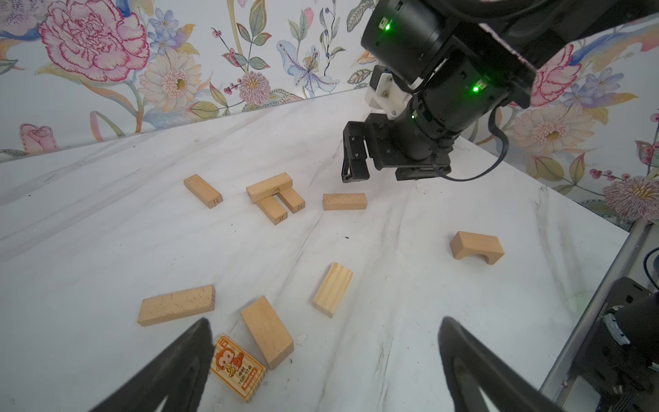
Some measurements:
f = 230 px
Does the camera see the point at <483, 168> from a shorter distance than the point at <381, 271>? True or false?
false
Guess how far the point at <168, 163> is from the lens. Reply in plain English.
17.7 inches.
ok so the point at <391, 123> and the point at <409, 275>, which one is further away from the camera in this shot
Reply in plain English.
The point at <409, 275>, I'd say.
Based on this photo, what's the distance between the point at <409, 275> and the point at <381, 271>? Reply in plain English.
Roughly 1.6 inches in a straight line.
